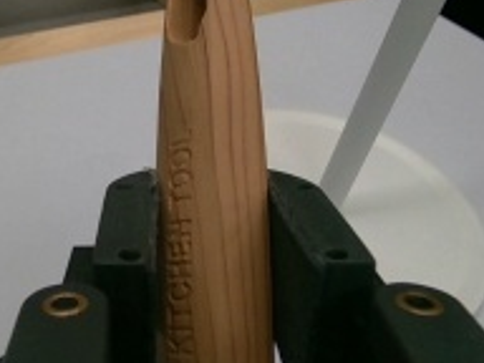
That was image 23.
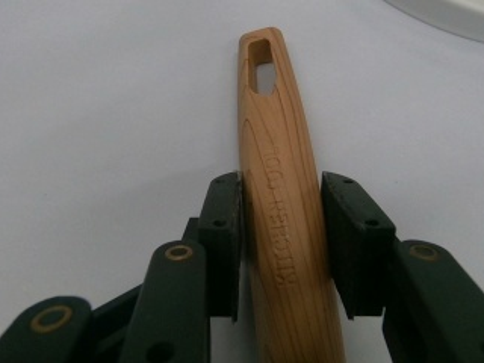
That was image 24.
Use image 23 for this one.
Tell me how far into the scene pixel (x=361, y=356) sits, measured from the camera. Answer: 3.2in.
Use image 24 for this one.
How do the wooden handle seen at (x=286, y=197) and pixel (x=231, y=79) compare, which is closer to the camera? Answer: The wooden handle seen at (x=286, y=197).
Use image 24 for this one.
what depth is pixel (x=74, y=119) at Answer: 4.7in.
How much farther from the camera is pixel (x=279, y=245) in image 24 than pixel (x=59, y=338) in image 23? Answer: 0.9in.
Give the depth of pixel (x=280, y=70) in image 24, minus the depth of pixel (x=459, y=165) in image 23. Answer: -14.1in.
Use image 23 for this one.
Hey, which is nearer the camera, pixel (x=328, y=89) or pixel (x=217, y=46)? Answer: Pixel (x=217, y=46).
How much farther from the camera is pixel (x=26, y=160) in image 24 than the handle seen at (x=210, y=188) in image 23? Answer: 1.0in.
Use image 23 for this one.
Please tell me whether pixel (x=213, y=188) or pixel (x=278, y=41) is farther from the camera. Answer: Pixel (x=278, y=41).
